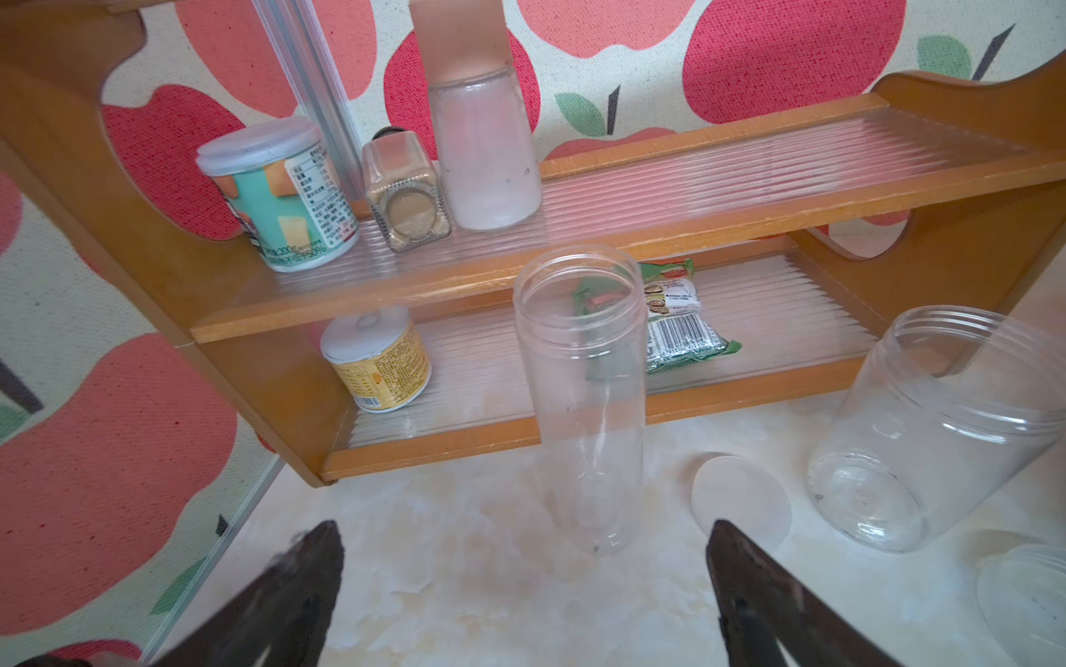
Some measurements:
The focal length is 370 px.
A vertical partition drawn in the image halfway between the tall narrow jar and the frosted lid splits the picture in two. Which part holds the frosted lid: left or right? Right.
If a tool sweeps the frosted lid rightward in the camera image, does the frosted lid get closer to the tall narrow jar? No.
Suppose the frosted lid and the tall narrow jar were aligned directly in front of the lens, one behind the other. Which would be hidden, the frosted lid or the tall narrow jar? The frosted lid.
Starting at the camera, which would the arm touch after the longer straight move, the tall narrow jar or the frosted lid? The frosted lid.
